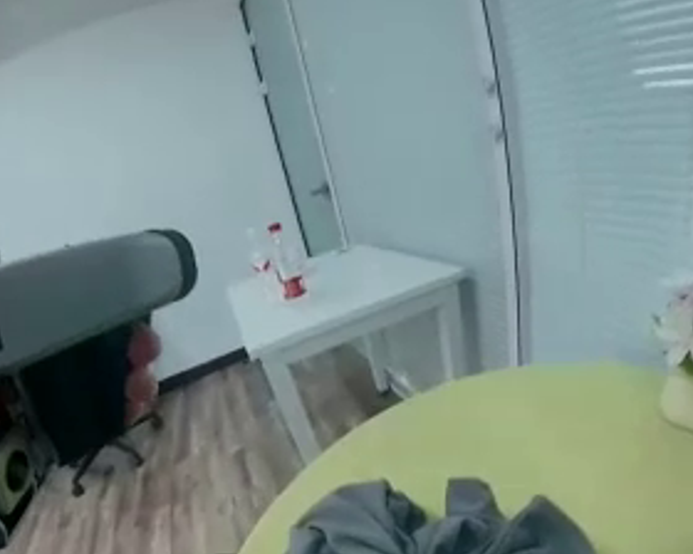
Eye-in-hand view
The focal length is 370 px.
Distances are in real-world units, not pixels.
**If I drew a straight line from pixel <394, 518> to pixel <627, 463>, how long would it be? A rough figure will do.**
My estimate is 0.29 meters.

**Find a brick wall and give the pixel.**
I don't see a brick wall.

